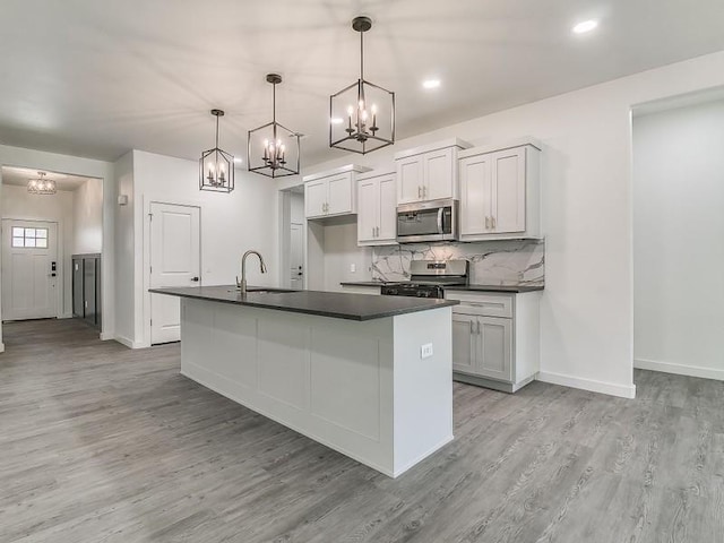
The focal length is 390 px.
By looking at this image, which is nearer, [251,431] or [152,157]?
[251,431]

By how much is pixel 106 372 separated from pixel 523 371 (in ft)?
14.4

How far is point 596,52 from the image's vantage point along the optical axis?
3002mm

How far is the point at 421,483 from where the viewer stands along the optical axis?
6.84 ft

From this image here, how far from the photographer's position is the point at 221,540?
1668 mm

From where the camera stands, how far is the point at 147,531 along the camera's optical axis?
1729 millimetres

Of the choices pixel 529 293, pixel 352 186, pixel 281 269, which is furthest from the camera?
pixel 281 269

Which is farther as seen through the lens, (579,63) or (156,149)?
(156,149)

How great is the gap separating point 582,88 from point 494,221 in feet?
4.71

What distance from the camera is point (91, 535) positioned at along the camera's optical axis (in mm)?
1705

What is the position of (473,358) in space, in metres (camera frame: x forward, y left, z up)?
(3.75, -1.08, -0.84)

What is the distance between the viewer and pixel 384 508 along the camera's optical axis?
1.88 m

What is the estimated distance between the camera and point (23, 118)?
4281mm

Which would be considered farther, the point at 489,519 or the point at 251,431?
the point at 251,431

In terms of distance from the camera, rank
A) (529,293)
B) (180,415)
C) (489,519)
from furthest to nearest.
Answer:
(529,293) > (180,415) > (489,519)

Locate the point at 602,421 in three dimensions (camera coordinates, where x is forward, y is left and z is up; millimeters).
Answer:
(2898, -1801, -1123)

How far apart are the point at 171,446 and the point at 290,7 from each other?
2943 mm

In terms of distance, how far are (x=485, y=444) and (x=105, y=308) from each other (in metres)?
6.16

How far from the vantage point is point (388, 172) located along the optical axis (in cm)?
489

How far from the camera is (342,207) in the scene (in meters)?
5.40

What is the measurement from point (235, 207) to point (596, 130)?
532 cm

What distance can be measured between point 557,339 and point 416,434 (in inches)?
87.3

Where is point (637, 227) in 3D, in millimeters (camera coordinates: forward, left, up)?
(4387, -3124, 494)
